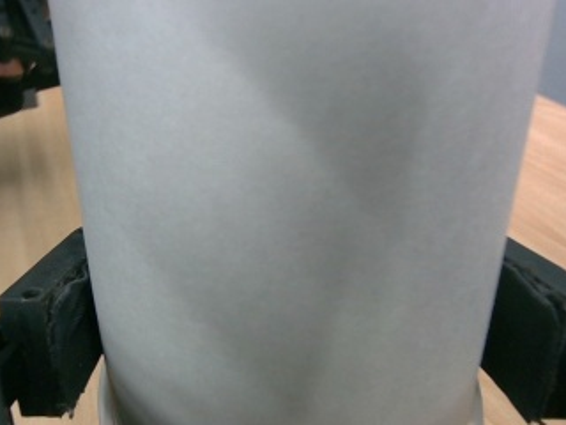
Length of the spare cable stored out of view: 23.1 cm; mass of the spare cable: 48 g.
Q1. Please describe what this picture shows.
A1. The picture shows a close view of a plain, pale, tapering cup-like object between two black gripper fingers, with a light wood-coloured surface behind it.

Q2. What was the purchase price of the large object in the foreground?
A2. The photo does not show what the object cost, so its price cannot be determined.

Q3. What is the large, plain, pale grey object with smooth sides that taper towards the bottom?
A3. It appears to be a paper cup.

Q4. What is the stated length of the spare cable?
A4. The stated length of the spare cable is 23.1 cm.

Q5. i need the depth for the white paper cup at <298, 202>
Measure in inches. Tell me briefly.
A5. Its depth is about 1.8 inches.

